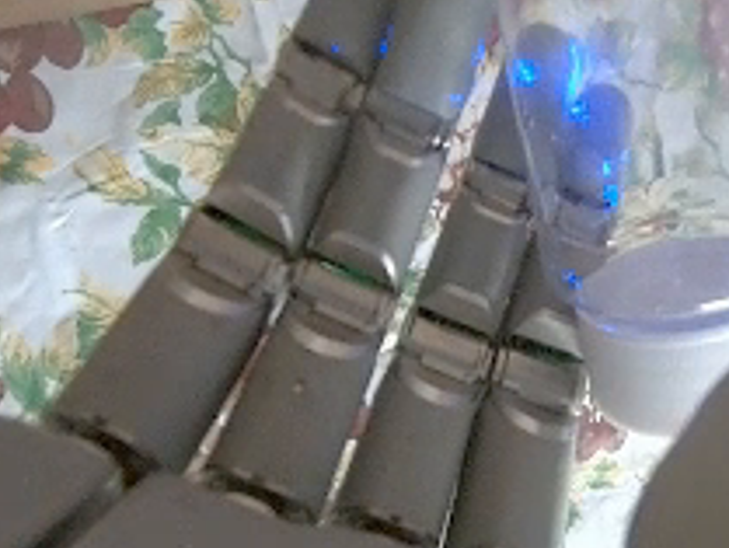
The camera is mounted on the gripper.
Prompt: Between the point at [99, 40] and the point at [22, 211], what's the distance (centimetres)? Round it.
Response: 10 centimetres.

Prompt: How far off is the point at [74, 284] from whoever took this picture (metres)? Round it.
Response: 0.49 metres.

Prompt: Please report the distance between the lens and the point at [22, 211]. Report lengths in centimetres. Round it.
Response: 48 centimetres.

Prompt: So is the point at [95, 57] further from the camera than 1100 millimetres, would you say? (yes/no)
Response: No.

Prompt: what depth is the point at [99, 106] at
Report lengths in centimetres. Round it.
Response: 49 centimetres.

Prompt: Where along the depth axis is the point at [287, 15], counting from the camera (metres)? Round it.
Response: 0.50 metres.

